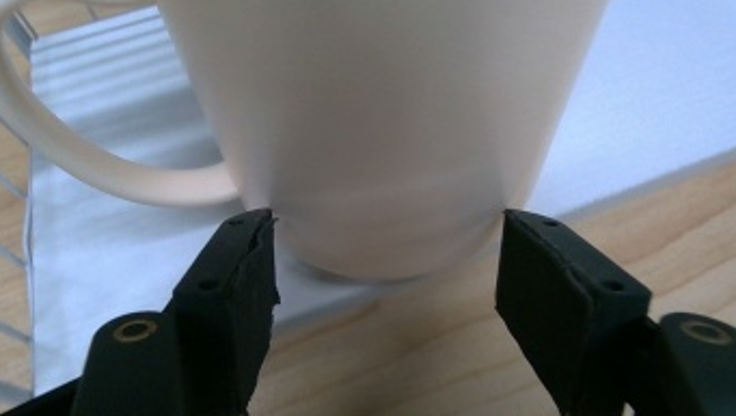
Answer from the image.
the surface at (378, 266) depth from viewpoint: 13cm
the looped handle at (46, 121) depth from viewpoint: 9cm
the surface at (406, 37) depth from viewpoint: 7cm
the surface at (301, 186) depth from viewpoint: 9cm
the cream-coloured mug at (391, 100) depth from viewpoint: 8cm
